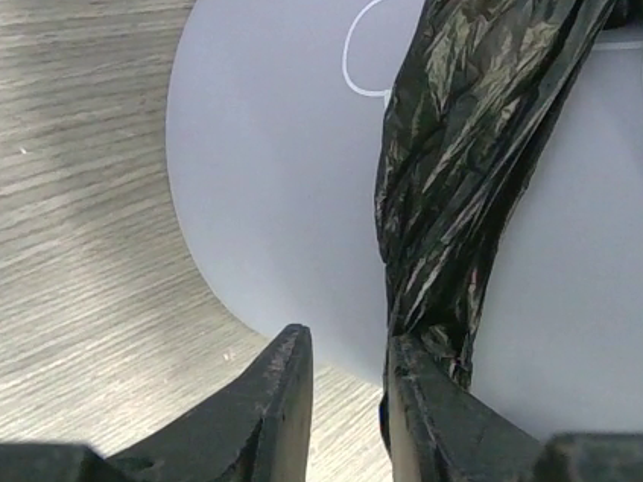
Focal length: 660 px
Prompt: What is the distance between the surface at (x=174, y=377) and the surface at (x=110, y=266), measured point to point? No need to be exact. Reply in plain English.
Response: Close to 5 centimetres.

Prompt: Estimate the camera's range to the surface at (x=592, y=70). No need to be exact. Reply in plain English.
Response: Its depth is about 12 centimetres.

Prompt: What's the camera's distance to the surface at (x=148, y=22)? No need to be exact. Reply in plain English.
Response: It's about 23 centimetres away.

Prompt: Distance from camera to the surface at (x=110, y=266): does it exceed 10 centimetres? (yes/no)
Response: yes

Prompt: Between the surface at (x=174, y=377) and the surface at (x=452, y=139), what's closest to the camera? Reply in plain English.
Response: The surface at (x=452, y=139).

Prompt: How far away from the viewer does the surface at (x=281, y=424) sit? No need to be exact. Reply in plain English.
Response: Around 9 centimetres.

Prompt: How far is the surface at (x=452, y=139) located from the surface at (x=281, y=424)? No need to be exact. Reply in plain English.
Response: Around 7 centimetres.

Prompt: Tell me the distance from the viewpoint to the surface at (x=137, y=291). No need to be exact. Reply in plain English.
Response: Somewhere near 24 centimetres.

